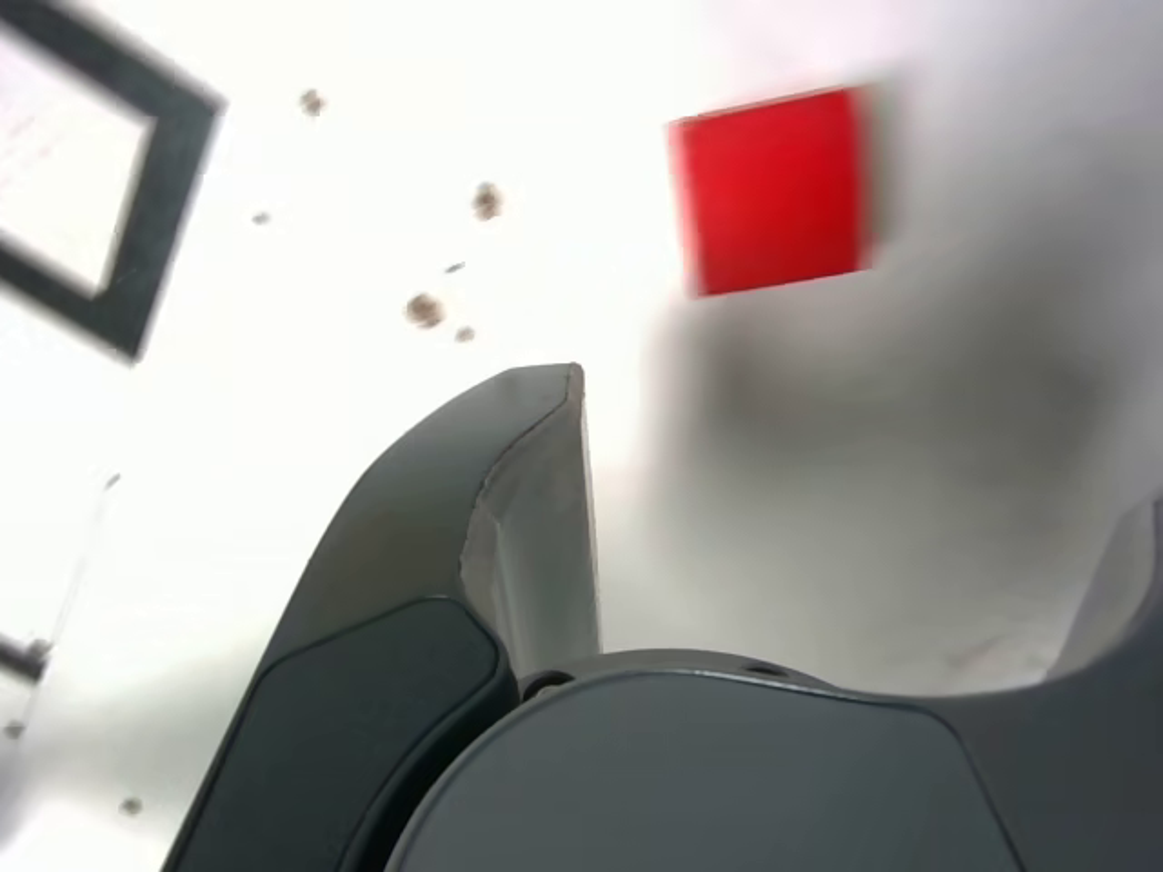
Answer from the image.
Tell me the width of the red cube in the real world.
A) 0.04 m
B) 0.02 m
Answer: A) 0.04 m
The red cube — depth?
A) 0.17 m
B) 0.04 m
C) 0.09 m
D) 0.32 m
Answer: A) 0.17 m
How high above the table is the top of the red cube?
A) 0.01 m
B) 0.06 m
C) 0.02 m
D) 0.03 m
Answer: D) 0.03 m
